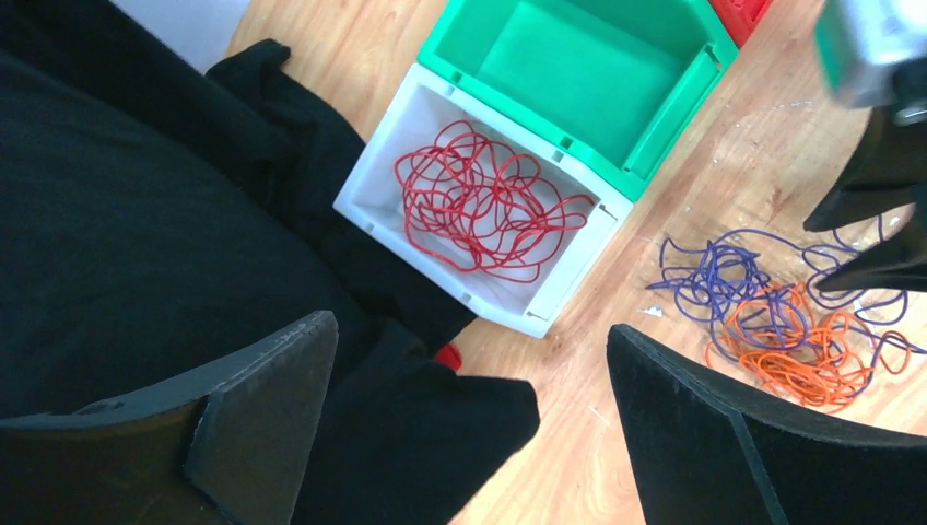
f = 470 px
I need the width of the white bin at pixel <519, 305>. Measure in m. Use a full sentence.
The white bin at pixel <519, 305> measures 0.119 m across.
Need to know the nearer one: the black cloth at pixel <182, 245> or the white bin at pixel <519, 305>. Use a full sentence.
In the comparison between the black cloth at pixel <182, 245> and the white bin at pixel <519, 305>, the closer to the camera is the black cloth.
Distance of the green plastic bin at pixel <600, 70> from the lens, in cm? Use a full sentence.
The green plastic bin at pixel <600, 70> is at a depth of 36.8 cm.
